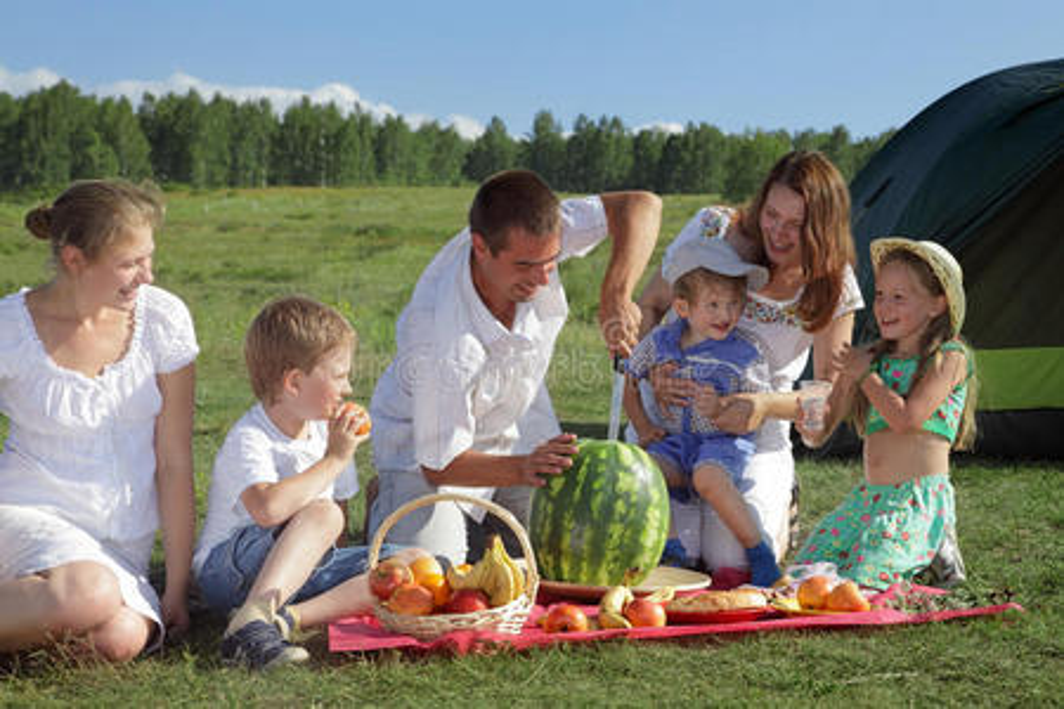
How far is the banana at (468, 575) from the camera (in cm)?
412.9
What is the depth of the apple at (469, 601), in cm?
405.1
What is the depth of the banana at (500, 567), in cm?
405.9
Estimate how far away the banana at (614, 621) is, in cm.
422.3
